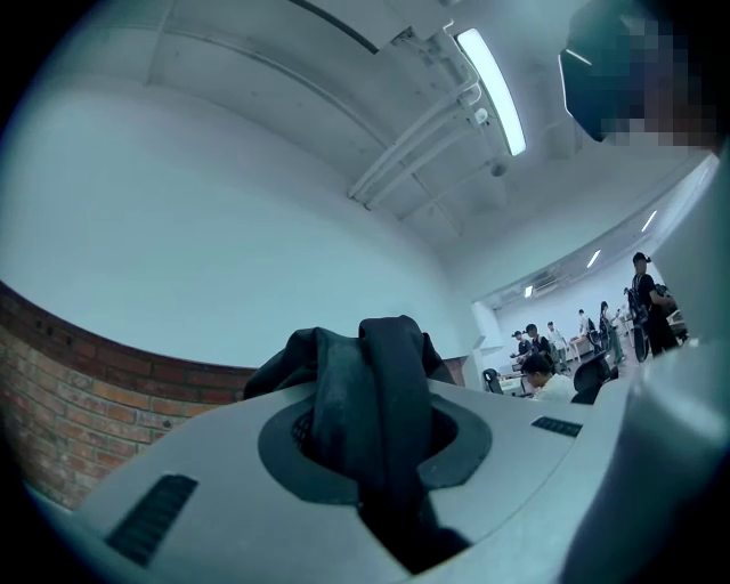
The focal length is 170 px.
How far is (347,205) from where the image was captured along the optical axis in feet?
4.242

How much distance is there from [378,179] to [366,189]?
0.426ft

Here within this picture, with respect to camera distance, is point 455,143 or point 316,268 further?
point 455,143

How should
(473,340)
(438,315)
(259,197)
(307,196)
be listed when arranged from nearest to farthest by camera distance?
(259,197), (307,196), (438,315), (473,340)

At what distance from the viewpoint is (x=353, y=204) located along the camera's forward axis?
4.479 feet

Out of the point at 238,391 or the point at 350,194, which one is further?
the point at 350,194

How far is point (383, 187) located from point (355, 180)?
1.224 ft

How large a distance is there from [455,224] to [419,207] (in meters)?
0.769

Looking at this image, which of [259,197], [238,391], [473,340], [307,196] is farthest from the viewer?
[473,340]

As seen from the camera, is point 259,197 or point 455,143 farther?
point 455,143

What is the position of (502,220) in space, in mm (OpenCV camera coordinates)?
(1938, -1006, 1978)

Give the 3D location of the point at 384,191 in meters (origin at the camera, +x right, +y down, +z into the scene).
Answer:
(0.165, -0.885, 1.391)

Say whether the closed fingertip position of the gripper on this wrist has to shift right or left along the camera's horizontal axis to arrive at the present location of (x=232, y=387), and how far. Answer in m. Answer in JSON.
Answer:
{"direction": "left", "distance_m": 0.491}

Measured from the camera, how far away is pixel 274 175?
33.85 inches

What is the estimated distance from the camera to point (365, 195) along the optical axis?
1.459 meters

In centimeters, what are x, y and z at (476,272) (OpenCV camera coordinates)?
(154.2, -27.0, 217.3)

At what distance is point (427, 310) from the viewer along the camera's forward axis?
5.078ft

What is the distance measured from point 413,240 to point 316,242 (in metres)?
1.513

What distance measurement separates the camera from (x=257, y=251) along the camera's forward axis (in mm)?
643

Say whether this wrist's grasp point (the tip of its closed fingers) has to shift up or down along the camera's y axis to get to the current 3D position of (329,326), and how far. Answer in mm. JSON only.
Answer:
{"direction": "down", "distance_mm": 107}

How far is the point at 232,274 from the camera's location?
54.0 cm

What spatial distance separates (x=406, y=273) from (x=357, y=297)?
2.439ft

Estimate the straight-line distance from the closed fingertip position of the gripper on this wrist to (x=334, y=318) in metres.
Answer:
0.708

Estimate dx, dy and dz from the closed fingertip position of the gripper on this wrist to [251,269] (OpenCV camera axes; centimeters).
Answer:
(-45.6, -13.8, 49.0)

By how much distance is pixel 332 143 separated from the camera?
3.932 ft

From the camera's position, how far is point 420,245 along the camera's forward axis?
219.6 cm

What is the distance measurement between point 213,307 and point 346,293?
1.981 ft
